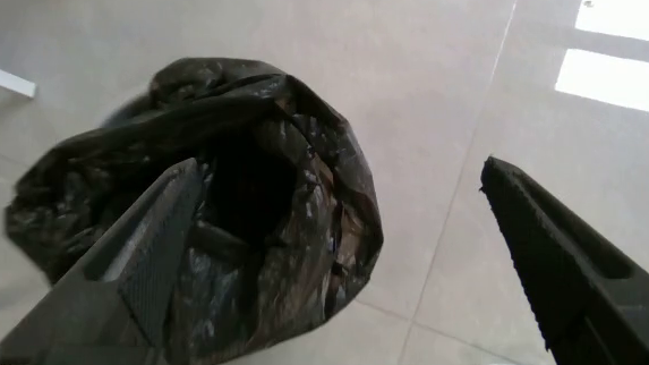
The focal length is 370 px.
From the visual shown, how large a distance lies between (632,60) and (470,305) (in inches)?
15.01

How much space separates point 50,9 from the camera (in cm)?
64.2

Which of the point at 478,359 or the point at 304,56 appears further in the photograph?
the point at 304,56

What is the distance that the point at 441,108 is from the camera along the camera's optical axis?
1.708 ft

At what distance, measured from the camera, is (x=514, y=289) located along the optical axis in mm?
468

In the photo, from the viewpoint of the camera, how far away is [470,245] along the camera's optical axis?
486mm

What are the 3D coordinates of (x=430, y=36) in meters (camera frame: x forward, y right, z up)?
(0.539, 0.156, 0.213)

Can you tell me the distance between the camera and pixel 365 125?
538 mm

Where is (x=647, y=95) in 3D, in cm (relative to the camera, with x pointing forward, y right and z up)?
(46.8, 41.0, 11.0)

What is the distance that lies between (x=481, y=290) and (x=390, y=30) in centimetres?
39.1

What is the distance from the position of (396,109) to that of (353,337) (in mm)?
325

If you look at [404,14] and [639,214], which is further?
[404,14]

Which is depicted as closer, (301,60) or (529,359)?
(529,359)

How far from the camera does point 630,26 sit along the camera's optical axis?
0.485 m

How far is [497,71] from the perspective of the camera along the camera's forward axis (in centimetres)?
51.3

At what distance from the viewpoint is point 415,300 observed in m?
0.489

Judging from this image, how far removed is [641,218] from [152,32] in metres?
0.752

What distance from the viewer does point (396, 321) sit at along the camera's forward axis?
48.9 cm

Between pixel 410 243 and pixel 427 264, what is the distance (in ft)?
0.117

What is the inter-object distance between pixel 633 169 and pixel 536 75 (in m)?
0.168

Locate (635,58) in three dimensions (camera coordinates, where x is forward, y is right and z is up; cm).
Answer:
(47.8, 40.4, 16.1)
